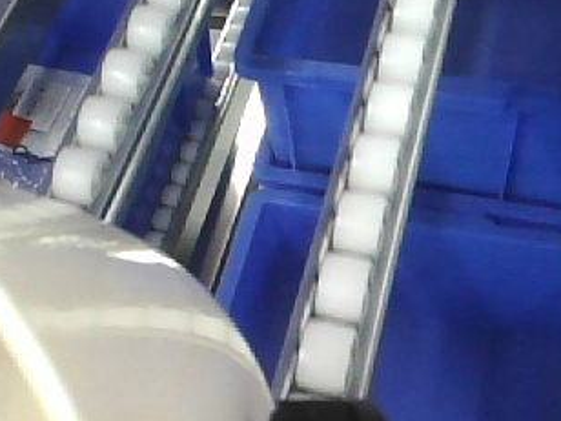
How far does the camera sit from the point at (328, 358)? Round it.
0.39 m
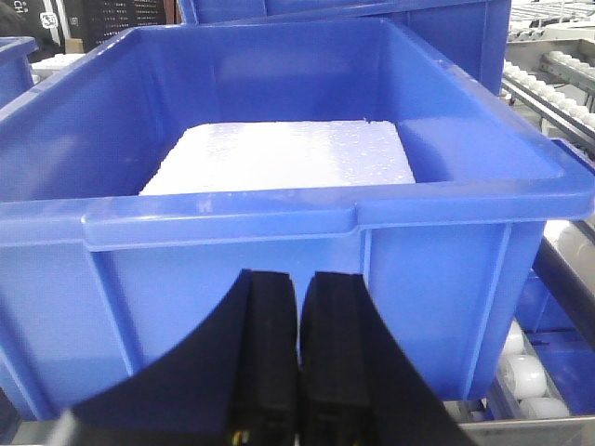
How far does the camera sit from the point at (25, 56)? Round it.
0.59 m
